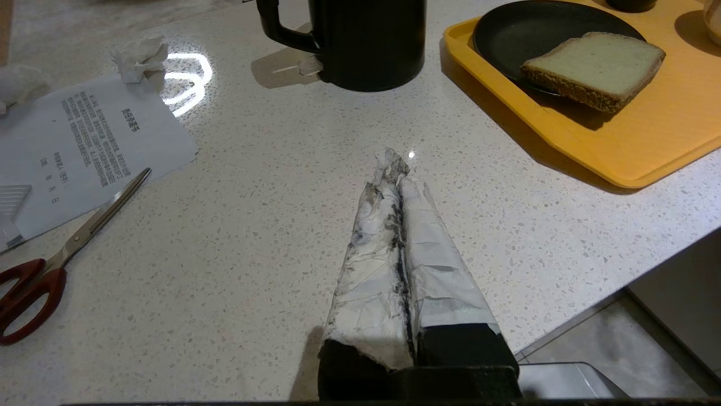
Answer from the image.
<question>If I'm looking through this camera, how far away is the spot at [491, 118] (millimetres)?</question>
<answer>409</answer>
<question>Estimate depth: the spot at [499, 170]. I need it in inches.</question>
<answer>14.3</answer>
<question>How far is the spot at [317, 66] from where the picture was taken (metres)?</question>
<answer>0.465</answer>
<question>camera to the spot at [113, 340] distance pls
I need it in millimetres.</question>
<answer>291</answer>
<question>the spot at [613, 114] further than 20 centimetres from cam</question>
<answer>Yes</answer>
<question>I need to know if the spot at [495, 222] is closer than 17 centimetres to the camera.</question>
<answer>No</answer>
